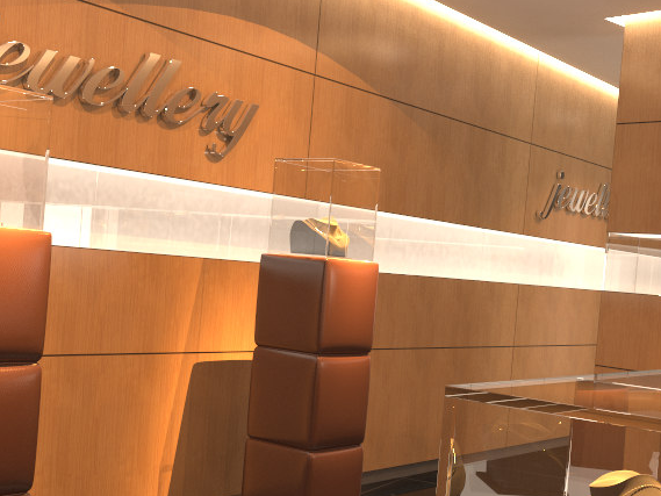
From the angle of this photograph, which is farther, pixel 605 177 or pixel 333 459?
pixel 605 177

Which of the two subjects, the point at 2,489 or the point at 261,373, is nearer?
the point at 2,489

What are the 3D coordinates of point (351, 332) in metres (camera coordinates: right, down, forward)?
(0.11, 0.44, 5.31)

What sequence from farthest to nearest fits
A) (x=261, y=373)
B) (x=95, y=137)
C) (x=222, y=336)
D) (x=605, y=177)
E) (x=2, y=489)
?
(x=605, y=177)
(x=222, y=336)
(x=261, y=373)
(x=95, y=137)
(x=2, y=489)

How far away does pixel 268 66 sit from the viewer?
19.4 ft

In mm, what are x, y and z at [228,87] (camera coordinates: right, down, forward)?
(-556, -872, 5680)

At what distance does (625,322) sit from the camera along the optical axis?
6876 millimetres

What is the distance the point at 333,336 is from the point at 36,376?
175cm

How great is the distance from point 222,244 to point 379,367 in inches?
68.2

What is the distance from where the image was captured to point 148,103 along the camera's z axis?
17.0 feet

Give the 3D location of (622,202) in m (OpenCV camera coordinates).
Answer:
(1.98, -0.31, 6.97)

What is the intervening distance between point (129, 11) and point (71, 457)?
7.18ft

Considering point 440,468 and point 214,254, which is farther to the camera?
point 214,254

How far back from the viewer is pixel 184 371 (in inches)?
217

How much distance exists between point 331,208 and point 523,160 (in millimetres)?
3535

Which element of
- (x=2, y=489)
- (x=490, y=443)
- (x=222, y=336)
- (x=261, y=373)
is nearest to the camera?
(x=490, y=443)

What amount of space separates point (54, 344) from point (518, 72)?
4.71 m

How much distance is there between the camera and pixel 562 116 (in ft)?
29.0

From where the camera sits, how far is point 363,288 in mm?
5364

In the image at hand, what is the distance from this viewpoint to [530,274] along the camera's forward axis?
8.55 m

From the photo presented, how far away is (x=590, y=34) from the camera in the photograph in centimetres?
755

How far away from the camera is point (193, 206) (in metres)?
5.53

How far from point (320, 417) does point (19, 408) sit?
69.9 inches
